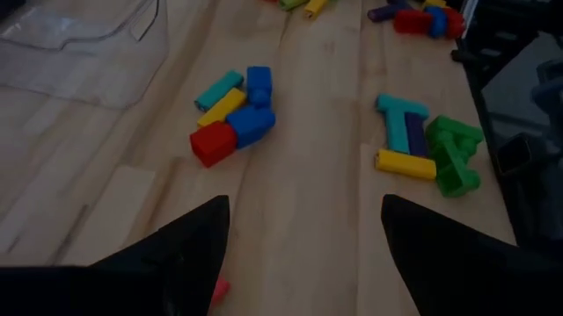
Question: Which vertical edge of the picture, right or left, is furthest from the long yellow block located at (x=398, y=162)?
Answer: left

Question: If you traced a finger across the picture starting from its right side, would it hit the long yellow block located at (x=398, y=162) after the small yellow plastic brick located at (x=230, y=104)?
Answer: no

